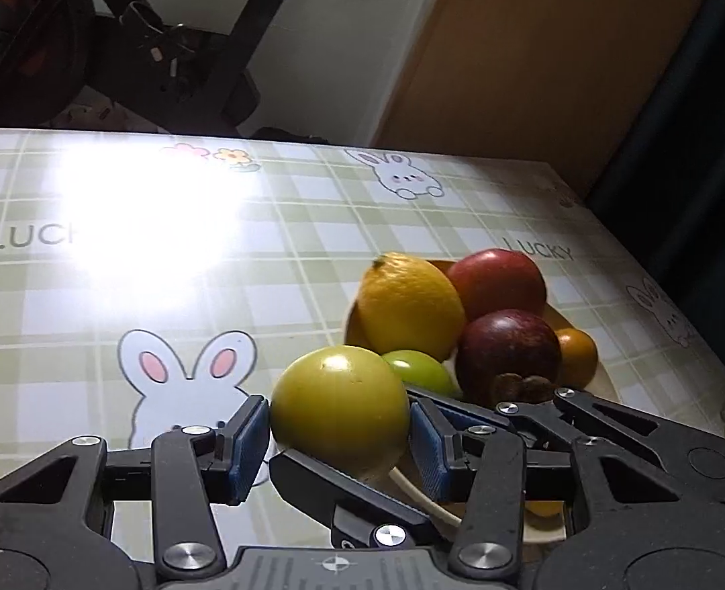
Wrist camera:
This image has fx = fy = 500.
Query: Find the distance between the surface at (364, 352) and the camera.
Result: Approx. 15.5 centimeters
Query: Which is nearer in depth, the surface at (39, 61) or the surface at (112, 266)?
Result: The surface at (112, 266)
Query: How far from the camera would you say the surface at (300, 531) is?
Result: Approx. 20.1 centimeters
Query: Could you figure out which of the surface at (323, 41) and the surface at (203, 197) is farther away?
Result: The surface at (323, 41)
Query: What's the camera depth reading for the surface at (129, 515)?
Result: Approx. 17.7 centimeters
